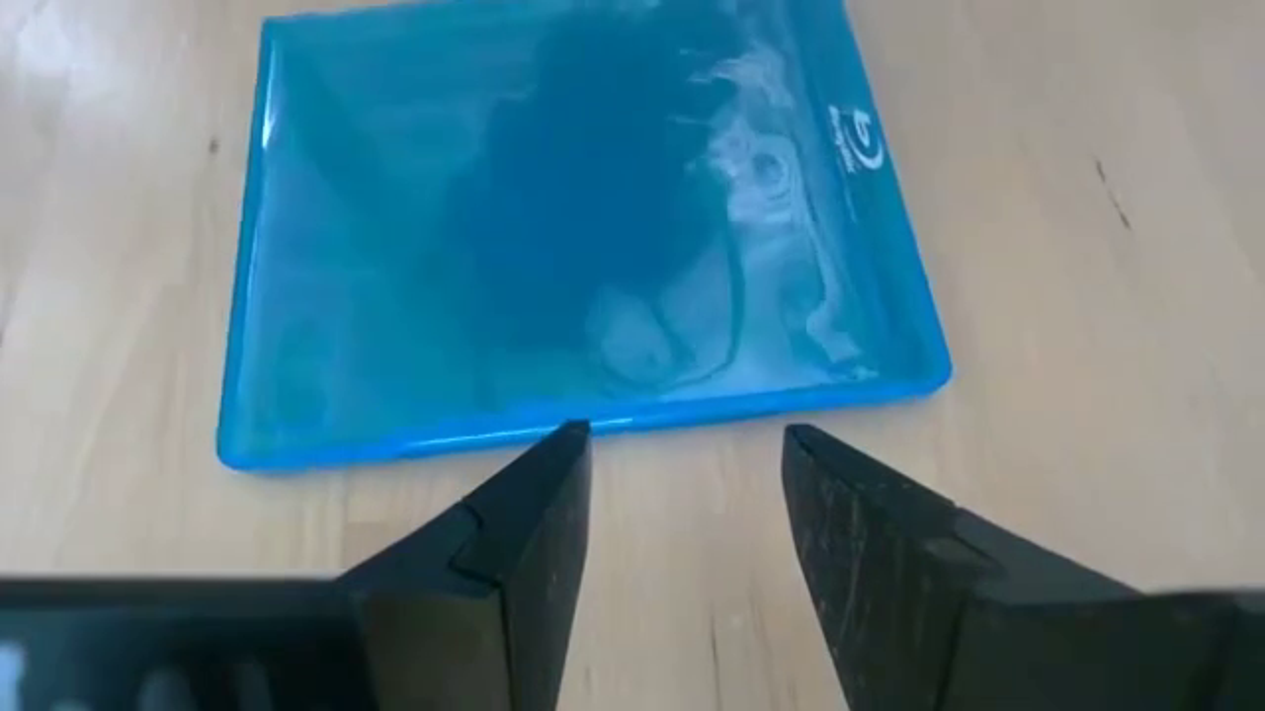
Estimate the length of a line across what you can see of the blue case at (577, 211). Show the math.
Physical size ~ 18.2 cm
Endpoints: (240, 249), (896, 177)
Size in the image = sqrt((896 - 240)**2 + (249 - 177)**2) = 660 px
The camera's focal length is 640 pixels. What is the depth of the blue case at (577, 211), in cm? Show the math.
Depth = focal length * physical size / size in the image = 640 * 18.2 / 660 = 17.6 cm
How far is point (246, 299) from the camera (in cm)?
17.0
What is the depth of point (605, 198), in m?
0.176
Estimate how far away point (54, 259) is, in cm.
17.6
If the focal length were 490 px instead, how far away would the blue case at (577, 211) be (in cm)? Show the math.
Depth = focal length * physical size / size in the image = 490 * 18.2 / 660 = 13.5 cm
